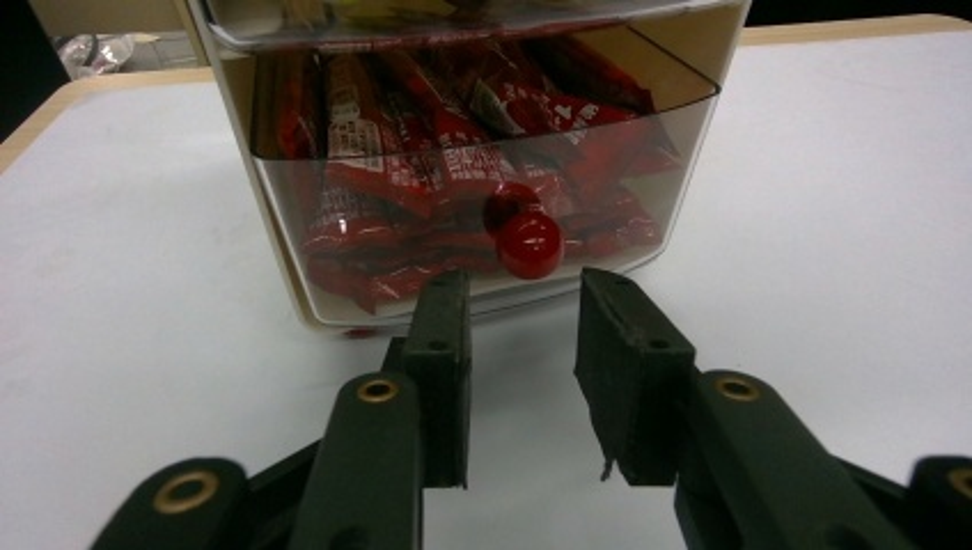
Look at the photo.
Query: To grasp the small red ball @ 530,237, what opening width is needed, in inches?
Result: 0.6
